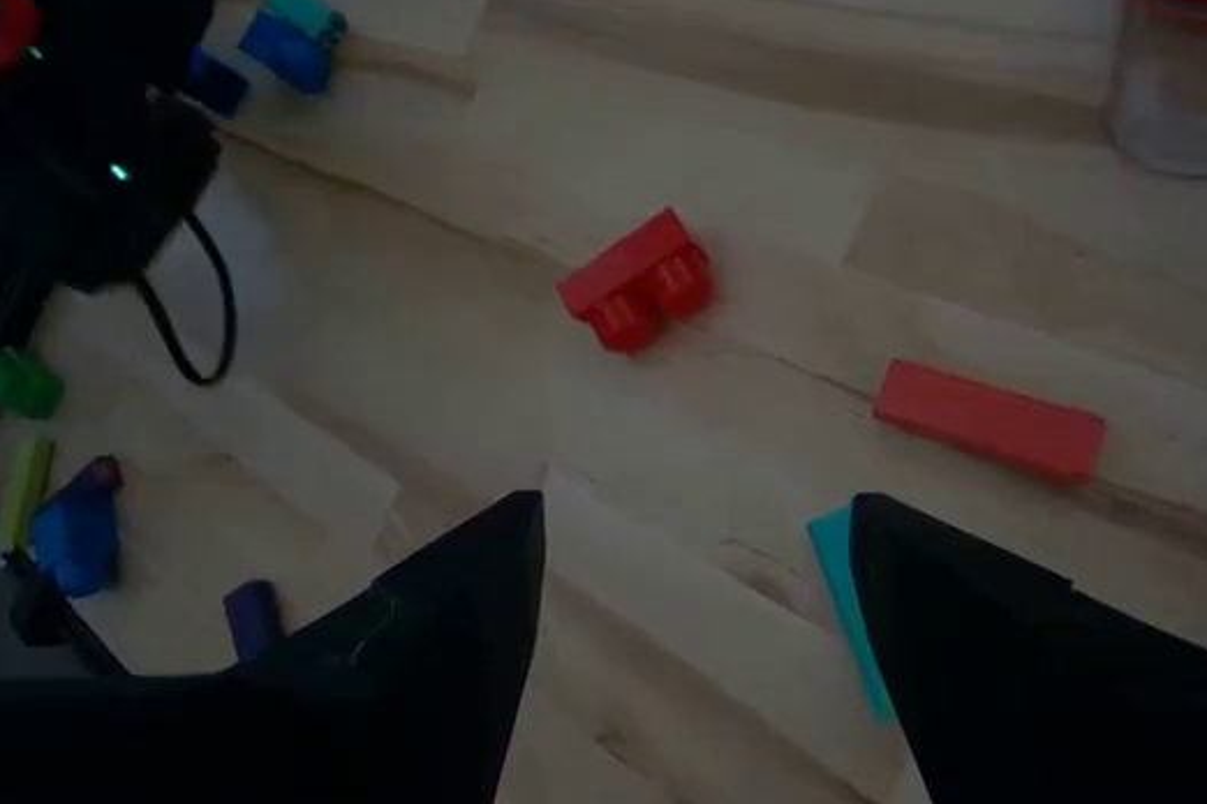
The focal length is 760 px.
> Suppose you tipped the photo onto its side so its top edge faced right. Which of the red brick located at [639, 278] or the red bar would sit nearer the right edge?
the red brick
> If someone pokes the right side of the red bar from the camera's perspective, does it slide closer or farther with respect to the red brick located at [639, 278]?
closer
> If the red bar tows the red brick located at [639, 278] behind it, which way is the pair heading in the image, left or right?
right
